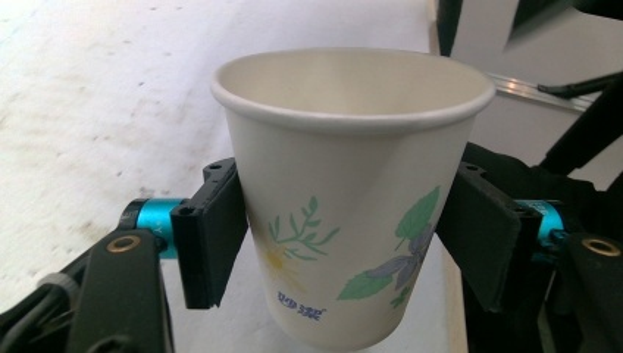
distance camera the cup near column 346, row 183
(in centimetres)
The depth is 6.3 centimetres.
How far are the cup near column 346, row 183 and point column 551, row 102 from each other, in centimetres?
Estimated: 130.6 centimetres.
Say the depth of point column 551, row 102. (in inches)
The depth is 41.8 inches.
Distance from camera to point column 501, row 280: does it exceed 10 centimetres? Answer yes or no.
no
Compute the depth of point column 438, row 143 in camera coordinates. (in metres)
About 0.062 metres from the camera.
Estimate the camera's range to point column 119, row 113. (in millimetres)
Looks like 196 millimetres.
